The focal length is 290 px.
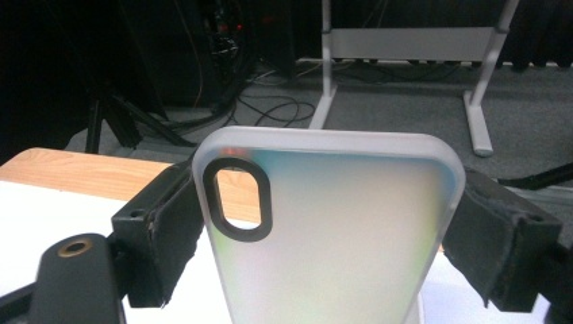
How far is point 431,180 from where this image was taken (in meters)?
0.070

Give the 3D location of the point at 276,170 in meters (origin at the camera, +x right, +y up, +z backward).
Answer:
(-0.002, -0.002, -0.072)

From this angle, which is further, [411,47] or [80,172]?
[411,47]

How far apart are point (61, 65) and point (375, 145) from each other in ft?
5.259

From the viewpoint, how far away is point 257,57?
2.058 metres

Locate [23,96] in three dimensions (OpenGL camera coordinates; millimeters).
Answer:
(-1029, 254, -1145)

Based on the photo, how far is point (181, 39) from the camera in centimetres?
134.6

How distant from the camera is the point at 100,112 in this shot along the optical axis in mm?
1393

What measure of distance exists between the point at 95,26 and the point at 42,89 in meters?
0.343

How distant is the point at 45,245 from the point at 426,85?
184.0cm

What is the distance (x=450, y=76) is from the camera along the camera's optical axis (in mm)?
1759

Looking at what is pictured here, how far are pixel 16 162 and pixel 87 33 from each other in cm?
97.1

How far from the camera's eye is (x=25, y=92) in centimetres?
114.6

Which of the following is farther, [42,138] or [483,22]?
[483,22]

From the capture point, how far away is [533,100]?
4.950 feet

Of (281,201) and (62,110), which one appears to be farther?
(62,110)

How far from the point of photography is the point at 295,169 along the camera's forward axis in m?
0.072
